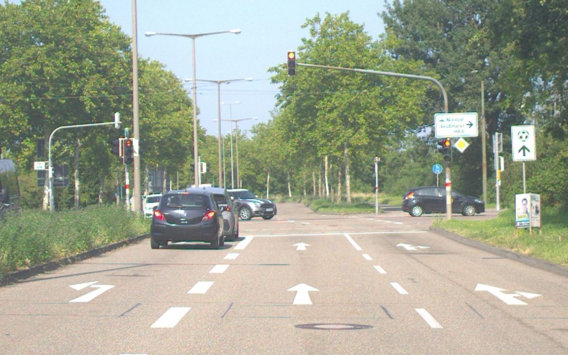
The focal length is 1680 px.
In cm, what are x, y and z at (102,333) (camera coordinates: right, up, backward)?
(-187, -159, -1722)

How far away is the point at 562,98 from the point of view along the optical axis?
46.6 metres

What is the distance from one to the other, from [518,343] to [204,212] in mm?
25184

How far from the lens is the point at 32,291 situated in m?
24.0

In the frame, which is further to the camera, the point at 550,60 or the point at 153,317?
the point at 550,60

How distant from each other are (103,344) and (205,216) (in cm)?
2504

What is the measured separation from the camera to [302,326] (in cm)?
1831

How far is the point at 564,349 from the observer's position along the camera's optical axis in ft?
51.6

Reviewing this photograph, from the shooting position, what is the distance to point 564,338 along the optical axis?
660 inches

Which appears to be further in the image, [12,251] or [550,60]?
[550,60]

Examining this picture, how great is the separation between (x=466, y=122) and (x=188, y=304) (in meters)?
40.9

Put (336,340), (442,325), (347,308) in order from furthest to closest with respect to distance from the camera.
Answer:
1. (347,308)
2. (442,325)
3. (336,340)

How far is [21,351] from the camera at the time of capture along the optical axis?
603 inches

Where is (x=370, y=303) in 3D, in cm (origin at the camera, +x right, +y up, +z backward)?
(114, -164, -2200)

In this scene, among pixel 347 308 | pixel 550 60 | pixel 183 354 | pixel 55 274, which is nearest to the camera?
pixel 183 354

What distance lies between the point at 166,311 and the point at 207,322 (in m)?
1.74

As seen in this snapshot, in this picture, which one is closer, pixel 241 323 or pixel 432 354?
pixel 432 354

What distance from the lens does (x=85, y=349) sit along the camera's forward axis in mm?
15475

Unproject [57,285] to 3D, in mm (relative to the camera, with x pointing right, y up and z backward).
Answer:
(-3408, -1616, -25229)

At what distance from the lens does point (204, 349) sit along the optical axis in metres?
15.6

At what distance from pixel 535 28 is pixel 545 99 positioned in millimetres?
2232

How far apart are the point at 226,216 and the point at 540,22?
36.2 ft

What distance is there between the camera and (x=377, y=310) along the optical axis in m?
20.8
